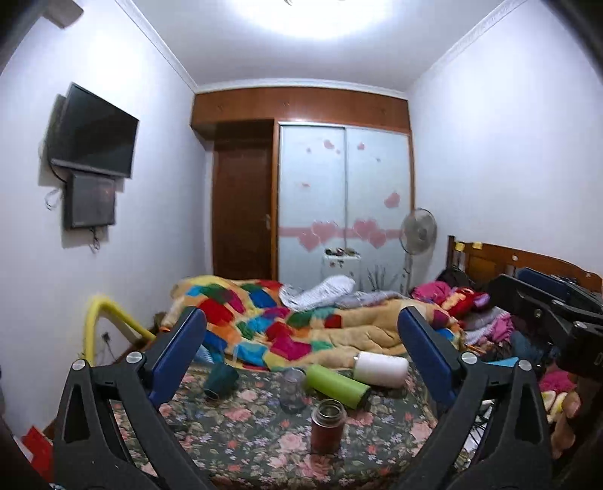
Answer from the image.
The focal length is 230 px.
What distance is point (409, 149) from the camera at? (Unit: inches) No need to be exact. 92 in.
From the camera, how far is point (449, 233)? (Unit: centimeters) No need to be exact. Point (449, 233) sits about 176 cm away.
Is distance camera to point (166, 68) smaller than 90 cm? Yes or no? No.
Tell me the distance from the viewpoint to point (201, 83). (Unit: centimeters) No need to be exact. About 206 cm from the camera.
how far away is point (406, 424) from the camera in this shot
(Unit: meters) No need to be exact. 0.35 m or so.
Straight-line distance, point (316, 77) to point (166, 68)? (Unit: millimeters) Estimated: 1610 mm.
